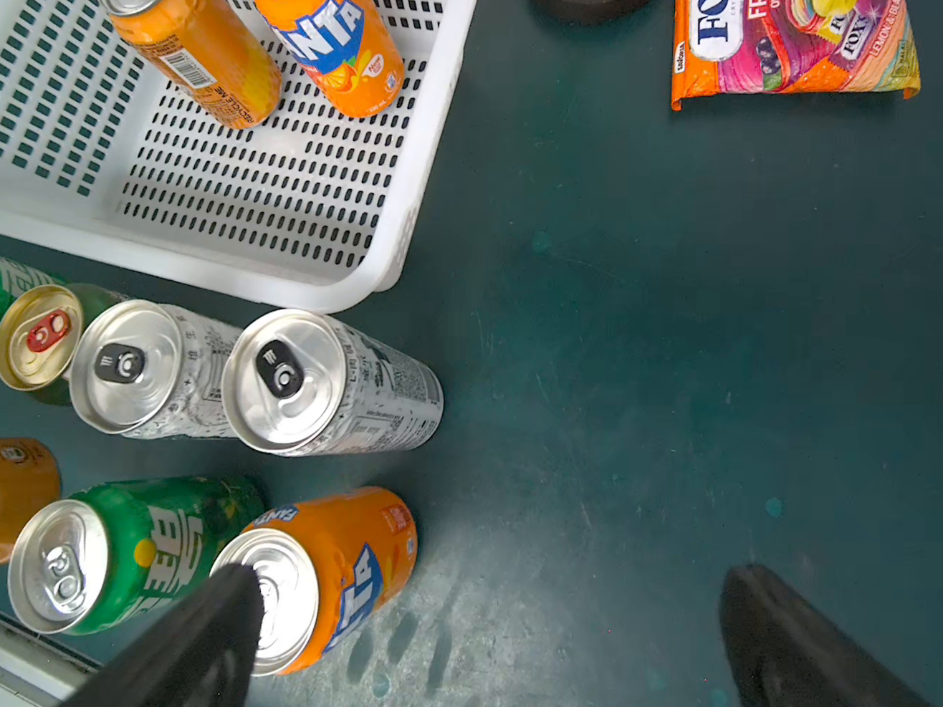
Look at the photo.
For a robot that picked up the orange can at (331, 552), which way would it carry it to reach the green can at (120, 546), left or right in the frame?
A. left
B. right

A

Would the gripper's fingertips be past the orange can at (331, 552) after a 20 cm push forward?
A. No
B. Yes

B

